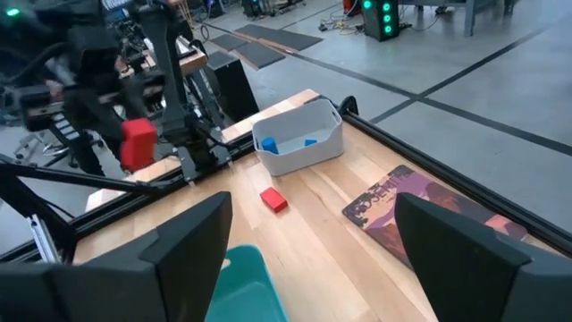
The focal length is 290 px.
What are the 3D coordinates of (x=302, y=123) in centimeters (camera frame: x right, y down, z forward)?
(4.4, -8.3, 70.1)

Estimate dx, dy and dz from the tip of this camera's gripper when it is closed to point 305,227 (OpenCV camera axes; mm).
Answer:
(26, 105, 402)

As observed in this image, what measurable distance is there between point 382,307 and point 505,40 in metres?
3.09

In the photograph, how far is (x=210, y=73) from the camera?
2.42m

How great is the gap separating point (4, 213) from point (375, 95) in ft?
10.95

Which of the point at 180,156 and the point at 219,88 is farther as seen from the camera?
the point at 219,88

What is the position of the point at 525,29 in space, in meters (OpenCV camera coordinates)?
(2.195, -1.166, 2.593)

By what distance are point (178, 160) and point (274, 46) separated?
3566mm

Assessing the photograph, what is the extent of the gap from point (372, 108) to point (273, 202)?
6.187ft

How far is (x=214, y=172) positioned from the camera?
2.348ft

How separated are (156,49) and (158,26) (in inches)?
1.97

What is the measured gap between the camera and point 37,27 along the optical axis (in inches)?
13.09

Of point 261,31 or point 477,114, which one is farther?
point 261,31

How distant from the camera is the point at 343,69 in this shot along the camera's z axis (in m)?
2.96

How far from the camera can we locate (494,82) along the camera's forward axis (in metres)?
2.08

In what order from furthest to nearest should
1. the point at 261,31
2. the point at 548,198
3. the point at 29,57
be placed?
the point at 261,31 → the point at 548,198 → the point at 29,57

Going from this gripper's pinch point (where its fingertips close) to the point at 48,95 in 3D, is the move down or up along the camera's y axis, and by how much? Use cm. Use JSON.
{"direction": "up", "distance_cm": 9.2}

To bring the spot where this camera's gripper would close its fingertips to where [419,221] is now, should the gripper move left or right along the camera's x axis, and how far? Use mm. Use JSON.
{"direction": "right", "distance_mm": 32}

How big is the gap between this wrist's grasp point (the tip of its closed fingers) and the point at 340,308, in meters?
0.34

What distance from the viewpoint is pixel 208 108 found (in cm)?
223.1

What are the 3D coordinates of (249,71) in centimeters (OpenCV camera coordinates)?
(-43.5, -108.6, 359.8)

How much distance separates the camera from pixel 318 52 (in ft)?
11.58

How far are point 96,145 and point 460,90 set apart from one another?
11.199ft

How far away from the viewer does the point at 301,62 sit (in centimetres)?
341.0

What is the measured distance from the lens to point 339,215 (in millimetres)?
511

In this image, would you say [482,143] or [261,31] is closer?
[482,143]

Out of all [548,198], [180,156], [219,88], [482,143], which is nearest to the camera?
[180,156]
